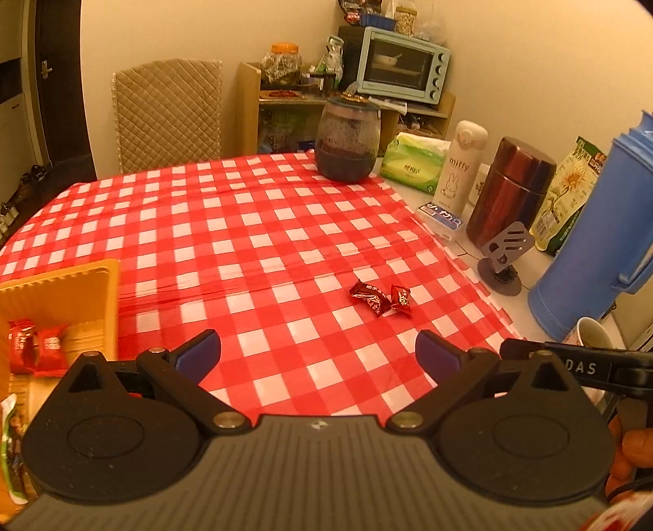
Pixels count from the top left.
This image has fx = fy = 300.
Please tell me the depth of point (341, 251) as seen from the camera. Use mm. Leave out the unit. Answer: 429
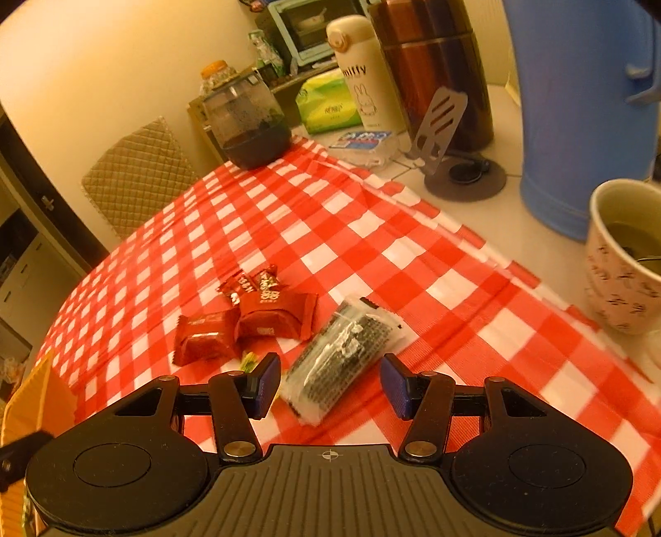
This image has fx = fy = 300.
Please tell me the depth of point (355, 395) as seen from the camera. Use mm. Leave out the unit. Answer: 186
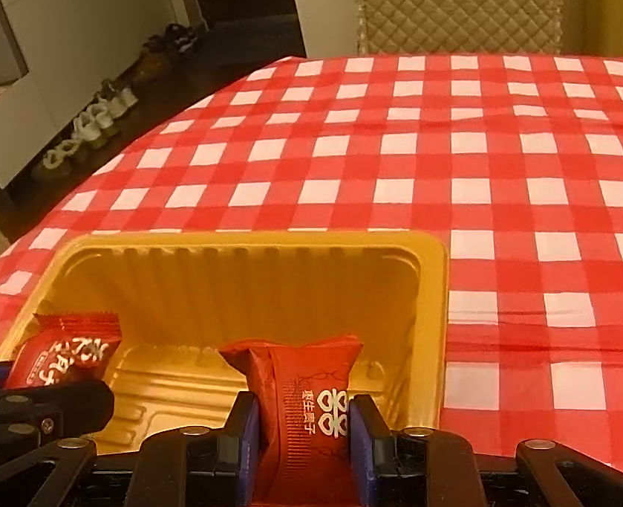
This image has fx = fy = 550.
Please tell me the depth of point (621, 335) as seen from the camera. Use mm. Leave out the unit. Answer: 265
